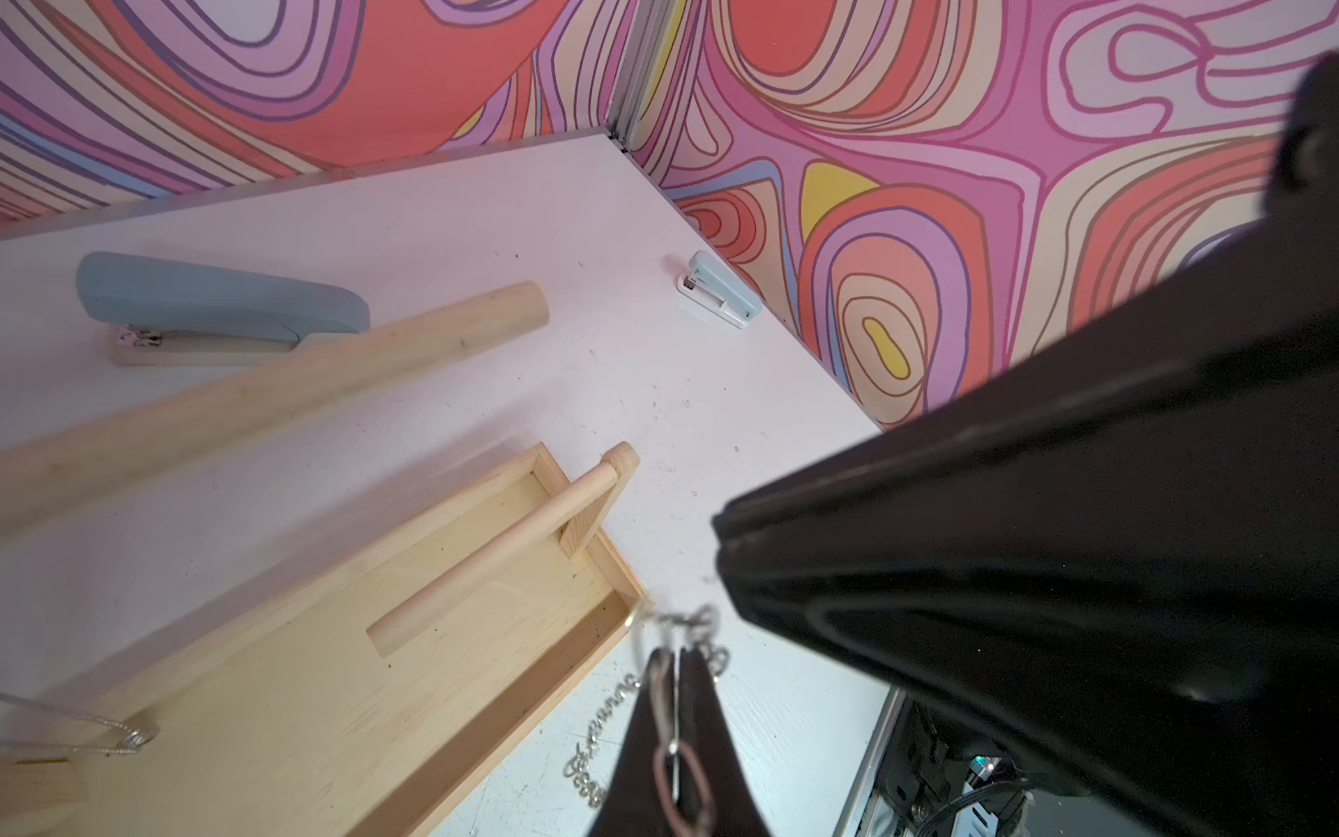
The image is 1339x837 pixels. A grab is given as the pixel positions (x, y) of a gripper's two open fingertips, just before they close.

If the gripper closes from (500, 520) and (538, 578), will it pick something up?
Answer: Yes

